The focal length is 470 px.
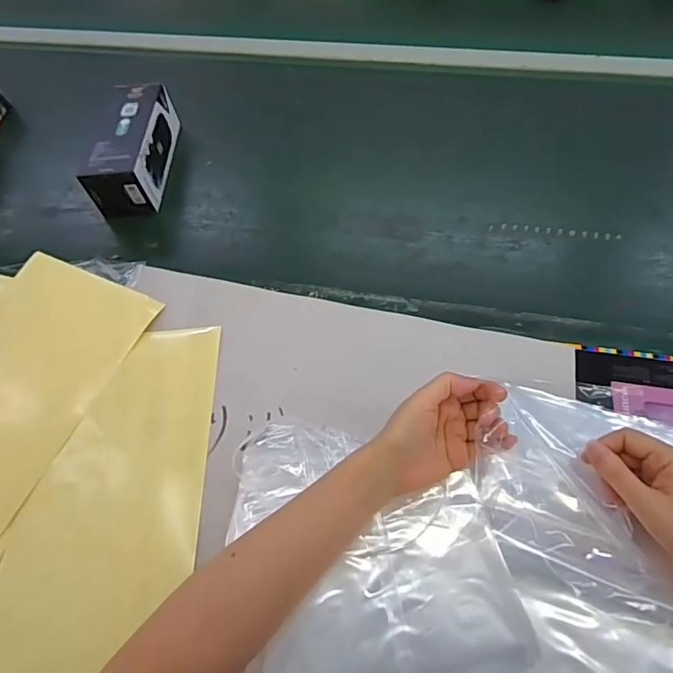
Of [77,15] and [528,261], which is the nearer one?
[528,261]

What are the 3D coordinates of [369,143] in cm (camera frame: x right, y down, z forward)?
(6.8, -39.1, 89.7)

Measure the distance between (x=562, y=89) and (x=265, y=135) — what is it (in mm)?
538

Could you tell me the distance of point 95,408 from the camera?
1.658 feet

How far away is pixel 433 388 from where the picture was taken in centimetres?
36.8

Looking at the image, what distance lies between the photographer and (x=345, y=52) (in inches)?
32.00

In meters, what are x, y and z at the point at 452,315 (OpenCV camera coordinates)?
(0.128, -0.025, 0.504)

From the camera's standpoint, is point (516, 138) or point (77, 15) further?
point (77, 15)

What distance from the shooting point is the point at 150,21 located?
1.303 meters

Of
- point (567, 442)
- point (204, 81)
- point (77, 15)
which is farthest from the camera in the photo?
point (77, 15)

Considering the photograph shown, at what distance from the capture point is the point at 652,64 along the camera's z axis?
0.695 m

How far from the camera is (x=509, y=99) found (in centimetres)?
78.0

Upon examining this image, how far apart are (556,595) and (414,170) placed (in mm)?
760

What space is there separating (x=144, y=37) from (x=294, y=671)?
106.8 centimetres

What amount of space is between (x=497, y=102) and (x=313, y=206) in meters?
0.412

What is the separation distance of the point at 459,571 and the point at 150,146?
2.021 feet

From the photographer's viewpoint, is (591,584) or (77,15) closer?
(591,584)

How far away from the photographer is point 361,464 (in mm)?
365

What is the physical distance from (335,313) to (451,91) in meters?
0.554

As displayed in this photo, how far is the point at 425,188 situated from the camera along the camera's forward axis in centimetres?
93.0

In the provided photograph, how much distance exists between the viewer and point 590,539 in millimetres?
383

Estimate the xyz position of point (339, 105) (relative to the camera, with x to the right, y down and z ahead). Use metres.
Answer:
(0.007, -0.446, 0.853)

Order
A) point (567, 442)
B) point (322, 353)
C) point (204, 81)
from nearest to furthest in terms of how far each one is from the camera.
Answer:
point (567, 442), point (322, 353), point (204, 81)
